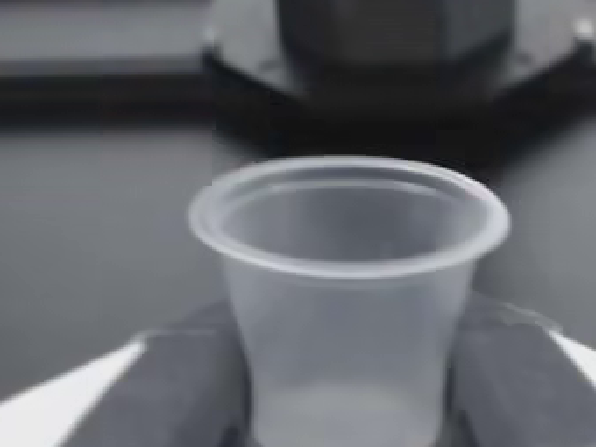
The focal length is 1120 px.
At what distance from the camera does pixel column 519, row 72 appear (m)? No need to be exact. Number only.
0.51
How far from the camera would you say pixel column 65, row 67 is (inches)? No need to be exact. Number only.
23
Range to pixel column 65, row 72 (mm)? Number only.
572
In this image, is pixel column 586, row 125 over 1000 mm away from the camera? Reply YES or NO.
NO
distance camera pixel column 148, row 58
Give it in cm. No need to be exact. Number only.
57
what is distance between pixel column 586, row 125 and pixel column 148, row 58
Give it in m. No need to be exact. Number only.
0.22
